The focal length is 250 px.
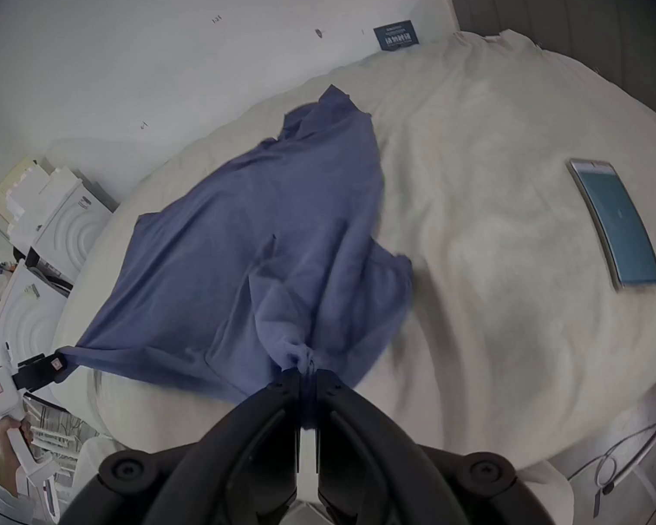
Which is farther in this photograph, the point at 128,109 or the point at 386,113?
the point at 128,109

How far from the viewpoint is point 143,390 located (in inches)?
9.24

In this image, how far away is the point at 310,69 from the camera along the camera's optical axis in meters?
0.855

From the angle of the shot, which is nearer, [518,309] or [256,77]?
[518,309]

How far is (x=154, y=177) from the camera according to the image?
3.111ft

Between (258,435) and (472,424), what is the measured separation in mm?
141

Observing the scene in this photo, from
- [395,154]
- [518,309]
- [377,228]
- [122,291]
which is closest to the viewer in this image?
[518,309]

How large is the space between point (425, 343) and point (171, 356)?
25.8 centimetres

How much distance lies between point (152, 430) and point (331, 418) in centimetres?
29.4

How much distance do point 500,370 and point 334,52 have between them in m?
1.178

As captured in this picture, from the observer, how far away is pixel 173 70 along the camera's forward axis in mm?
753

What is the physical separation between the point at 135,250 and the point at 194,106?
0.887m

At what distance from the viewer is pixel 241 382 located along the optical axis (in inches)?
7.12

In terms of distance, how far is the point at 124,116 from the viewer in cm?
85.6

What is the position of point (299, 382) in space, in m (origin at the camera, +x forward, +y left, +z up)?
(0.093, 0.011, -0.049)

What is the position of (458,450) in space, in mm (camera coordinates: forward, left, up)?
(115, -87, -120)

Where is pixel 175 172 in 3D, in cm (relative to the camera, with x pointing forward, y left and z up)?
(77.2, 57.0, 34.6)

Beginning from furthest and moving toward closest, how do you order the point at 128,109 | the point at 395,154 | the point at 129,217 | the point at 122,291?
the point at 128,109 → the point at 129,217 → the point at 122,291 → the point at 395,154

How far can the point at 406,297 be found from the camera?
18.1 centimetres

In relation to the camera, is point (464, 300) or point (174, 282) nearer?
point (464, 300)

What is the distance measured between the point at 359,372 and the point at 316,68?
1.149 m

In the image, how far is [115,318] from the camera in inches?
12.26

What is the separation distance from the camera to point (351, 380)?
0.162 meters
